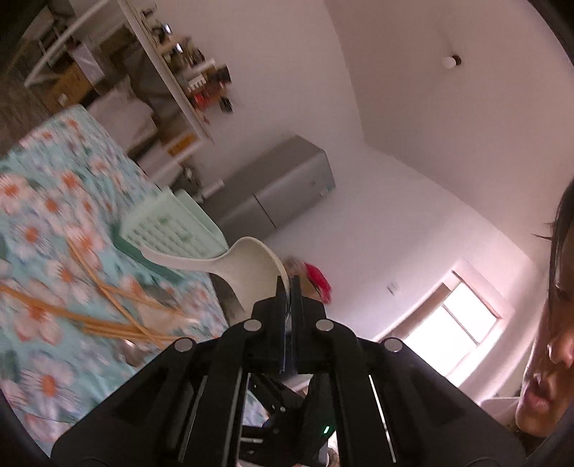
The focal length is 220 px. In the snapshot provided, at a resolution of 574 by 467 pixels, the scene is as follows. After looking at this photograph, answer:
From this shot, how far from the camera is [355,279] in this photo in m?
2.05

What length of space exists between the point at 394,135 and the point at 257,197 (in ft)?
6.61

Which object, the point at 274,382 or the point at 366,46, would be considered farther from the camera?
the point at 366,46

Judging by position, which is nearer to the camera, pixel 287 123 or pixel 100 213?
pixel 100 213

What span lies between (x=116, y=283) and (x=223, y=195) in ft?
7.39

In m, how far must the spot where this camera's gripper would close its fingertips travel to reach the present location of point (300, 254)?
2.30

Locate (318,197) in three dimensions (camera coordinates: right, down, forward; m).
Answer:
(0.356, -0.381, 2.650)

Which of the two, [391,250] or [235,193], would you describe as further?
[235,193]

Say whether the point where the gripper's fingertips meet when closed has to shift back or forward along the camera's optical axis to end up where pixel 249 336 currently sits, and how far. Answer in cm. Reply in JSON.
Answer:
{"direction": "back", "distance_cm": 6.1}

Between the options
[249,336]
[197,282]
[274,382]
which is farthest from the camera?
[197,282]

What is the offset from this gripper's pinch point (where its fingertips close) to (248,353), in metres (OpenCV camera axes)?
(-0.014, 0.008, -0.064)

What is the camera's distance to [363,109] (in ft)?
8.95

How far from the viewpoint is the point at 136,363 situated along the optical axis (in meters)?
0.18

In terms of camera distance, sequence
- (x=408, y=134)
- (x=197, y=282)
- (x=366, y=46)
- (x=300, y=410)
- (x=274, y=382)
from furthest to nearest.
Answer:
(x=408, y=134) > (x=366, y=46) > (x=197, y=282) > (x=274, y=382) > (x=300, y=410)

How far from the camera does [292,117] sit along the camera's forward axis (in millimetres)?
2505

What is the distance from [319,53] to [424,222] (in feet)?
7.82

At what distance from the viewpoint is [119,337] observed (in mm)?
179

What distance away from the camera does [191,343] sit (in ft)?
0.21

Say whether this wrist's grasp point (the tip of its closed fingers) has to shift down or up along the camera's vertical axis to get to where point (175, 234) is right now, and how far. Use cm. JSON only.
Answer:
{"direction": "up", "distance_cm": 2.6}

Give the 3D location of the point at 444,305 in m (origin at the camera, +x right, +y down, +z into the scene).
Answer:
(2.102, 1.030, 2.306)

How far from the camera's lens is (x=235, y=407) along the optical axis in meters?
0.04

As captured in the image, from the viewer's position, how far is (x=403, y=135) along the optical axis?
2.42m

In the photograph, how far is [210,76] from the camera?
150.5 cm

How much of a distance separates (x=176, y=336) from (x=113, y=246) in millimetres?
176

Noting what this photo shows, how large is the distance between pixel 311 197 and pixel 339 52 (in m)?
2.03

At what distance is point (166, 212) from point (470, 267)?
2517 mm

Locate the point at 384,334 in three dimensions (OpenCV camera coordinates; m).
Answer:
(0.860, 0.956, 1.693)
